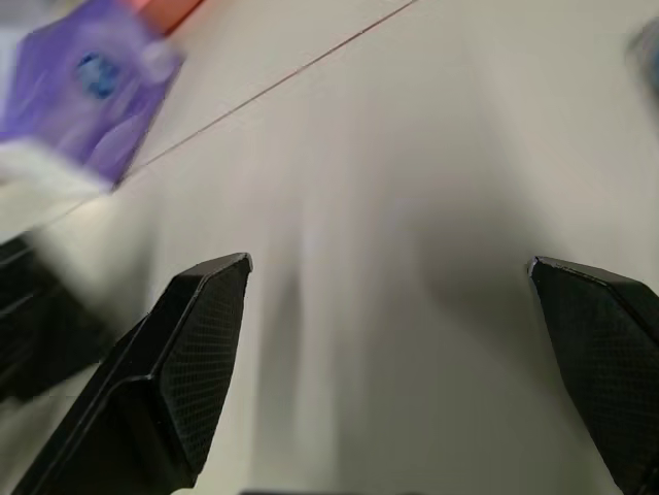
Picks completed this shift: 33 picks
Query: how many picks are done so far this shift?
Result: 33 picks
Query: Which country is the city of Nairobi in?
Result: Kenya
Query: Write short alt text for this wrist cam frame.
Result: Blurry close-up of black gripper fingers over a pale surface, with a purple item at the upper left.
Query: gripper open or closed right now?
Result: Open
Query: Tell me the distance from the viewpoint to the surface at (221, 386). A rough figure will do. Answer in a sentence.
Result: The distance between the camera and the surface at (221, 386) comes out to 3 inches.
Query: How far is the surface at (636, 67) from where the picture was taken? A rough figure will do. Use a full sentence.
Result: The surface at (636, 67) has a depth from the camera of 5 inches.
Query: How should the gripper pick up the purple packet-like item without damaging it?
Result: Close slowly with light force on its sides, since it may be soft and crush easily.
Query: Of the surface at (325, 51) and the purple tissue box at pixel (89, 89), which is a longer way from the camera? Use a full sentence.
Result: Measured from the camera, the farther of the surface at (325, 51) and the purple tissue box at pixel (89, 89) is the purple tissue box at pixel (89, 89).
